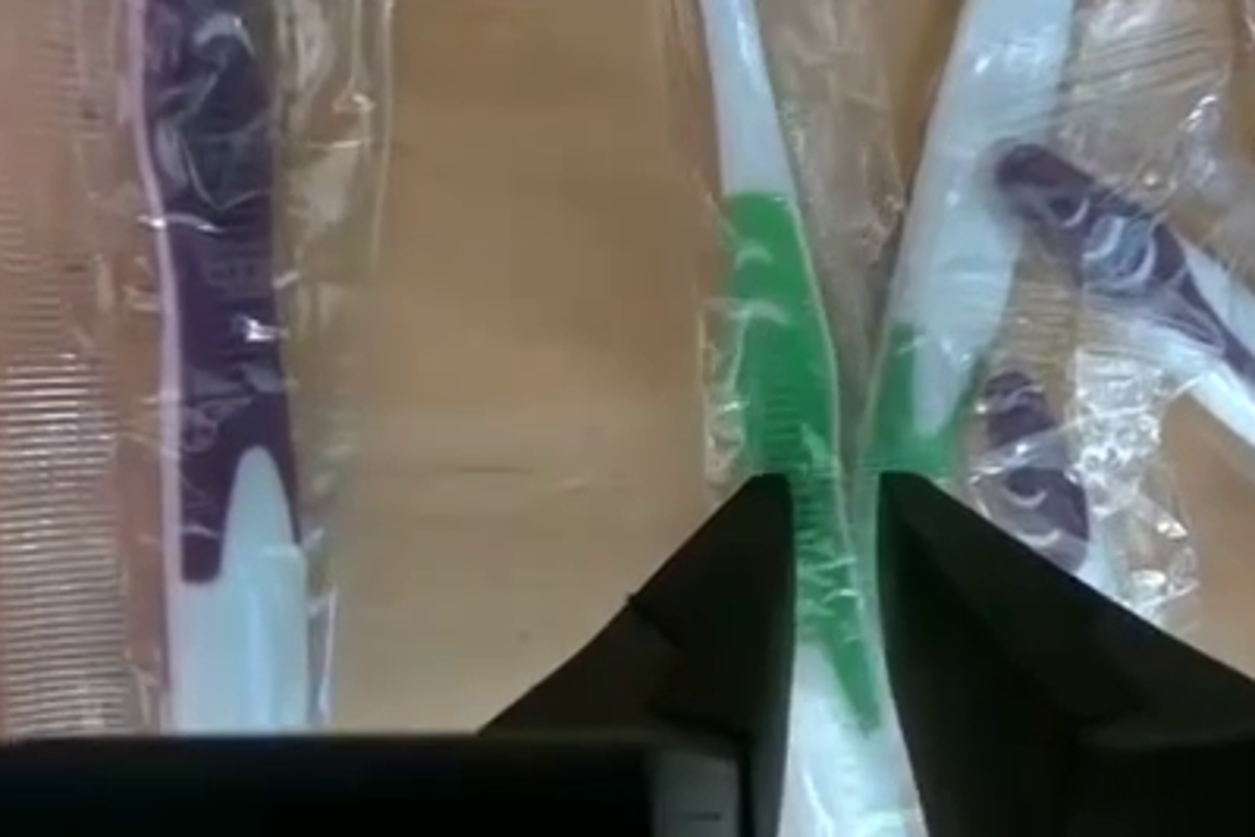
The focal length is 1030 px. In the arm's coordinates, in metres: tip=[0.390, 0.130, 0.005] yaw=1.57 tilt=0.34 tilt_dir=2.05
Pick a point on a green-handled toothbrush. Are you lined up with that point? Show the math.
Green-handled toothbrush: at (782, 393)
Where the gripper would land: (809, 490)
Offset right in the picture ≈ -0.003 m
Offset up in the picture ≈ 0.012 m
Picture right, in the arm's axes = (cos(yaw), sin(yaw)) = (cos(1.57), sin(1.57)) = (0.001, 1.000)
Picture up, in the arm's axes = (-sin(yaw), cos(yaw)) = (-1.000, 0.001)
Move = offset right × picture right + offset up × picture up = -0.003 × (0.001, 1.000) + 0.012 × (-1.000, 0.001) = (-0.012, -0.003) m
Target = tip + move = (0.390, 0.130) + (-0.012, -0.003) = (0.378, 0.127) m
Length of the move = √((-0.012)² + (-0.003)²) = 0.012 m
Lined up (within 0.02 m)? 0.012 < 0.02, so yes
